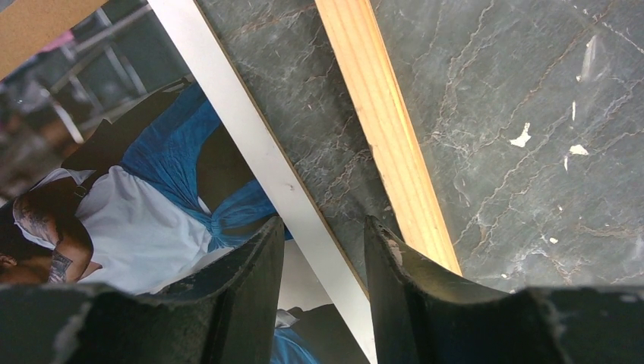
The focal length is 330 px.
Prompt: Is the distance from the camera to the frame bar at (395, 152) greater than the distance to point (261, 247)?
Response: Yep

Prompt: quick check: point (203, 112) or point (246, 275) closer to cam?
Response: Point (246, 275)

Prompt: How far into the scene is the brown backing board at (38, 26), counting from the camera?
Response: About 13.8 cm

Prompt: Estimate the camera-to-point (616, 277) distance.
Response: About 15.3 cm

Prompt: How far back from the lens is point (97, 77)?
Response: About 14.0 cm

